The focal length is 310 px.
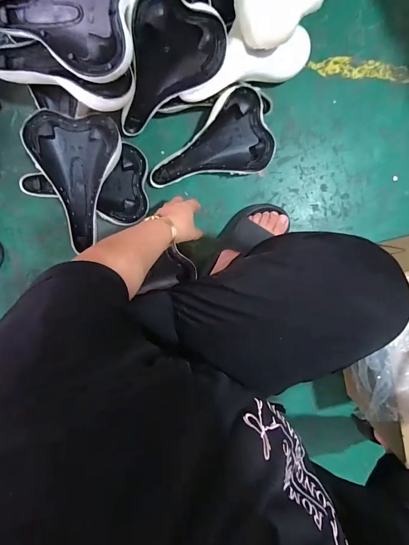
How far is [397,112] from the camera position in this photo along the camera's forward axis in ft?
2.205

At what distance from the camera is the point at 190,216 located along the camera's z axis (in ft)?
1.828

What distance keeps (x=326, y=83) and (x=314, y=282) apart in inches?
21.48

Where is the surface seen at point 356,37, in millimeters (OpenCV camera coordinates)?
(310, -478, 640)

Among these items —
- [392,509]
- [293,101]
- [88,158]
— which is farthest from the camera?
[293,101]

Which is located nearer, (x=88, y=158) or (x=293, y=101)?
(x=88, y=158)

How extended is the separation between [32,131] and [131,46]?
22.7 cm

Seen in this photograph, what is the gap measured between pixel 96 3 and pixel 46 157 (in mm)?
252

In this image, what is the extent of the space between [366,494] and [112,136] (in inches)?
29.15

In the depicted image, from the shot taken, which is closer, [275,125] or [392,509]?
[392,509]

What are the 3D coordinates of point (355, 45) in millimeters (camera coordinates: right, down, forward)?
(309, -465, 645)

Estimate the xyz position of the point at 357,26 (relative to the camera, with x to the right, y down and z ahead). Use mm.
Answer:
(308, -497, 634)

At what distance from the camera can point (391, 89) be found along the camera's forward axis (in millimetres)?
663

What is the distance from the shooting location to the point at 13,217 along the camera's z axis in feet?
2.291

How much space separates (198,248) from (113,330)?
490 mm

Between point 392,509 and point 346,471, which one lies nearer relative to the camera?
point 392,509

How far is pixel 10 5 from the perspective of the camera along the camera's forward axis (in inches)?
18.95

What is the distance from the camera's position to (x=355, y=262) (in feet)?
1.060

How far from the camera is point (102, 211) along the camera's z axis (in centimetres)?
64.8

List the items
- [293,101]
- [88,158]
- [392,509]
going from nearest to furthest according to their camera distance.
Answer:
[392,509] < [88,158] < [293,101]

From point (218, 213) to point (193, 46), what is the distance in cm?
31.2

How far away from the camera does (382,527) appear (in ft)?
1.466

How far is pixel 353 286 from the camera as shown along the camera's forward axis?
1.058 feet
